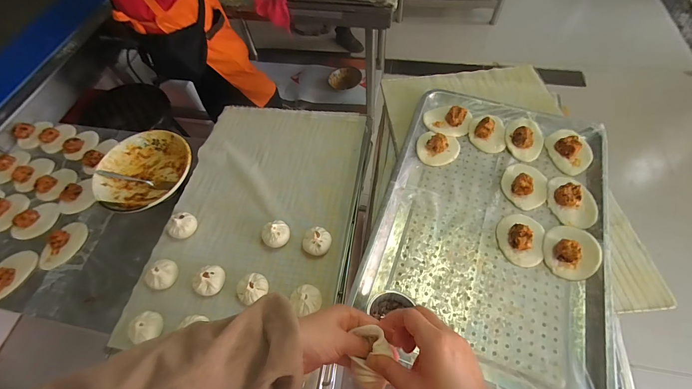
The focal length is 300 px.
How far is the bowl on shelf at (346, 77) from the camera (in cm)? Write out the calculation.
Opposite edges: (327, 82), (362, 75)
Real size ≈ 19.2 cm
Apparent size = √((362 - 327)² + (82 - 75)²) = 36 px
Distance = focal length · real size / apparent size = 300 · 19.2 / 36 = 160.0 cm
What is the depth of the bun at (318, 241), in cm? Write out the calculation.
Opposite edges: (317, 226), (317, 256)
Real size ≈ 5.9 cm
Apparent size = 256 - 226 = 30 px
Distance = focal length · real size / apparent size = 300 · 5.9 / 30 = 59.0 cm
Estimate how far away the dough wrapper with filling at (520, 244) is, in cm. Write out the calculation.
Opposite edges: (520, 213), (520, 267)
Real size ≈ 9.4 cm
Apparent size = 267 - 213 = 54 px
Distance = focal length · real size / apparent size = 300 · 9.4 / 54 = 52.2 cm
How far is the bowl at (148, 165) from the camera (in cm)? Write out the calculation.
Opposite edges: (95, 169), (190, 169)
Real size ≈ 22.9 cm
Apparent size = 190 - 95 = 95 px
Distance = focal length · real size / apparent size = 300 · 22.9 / 95 = 72.3 cm
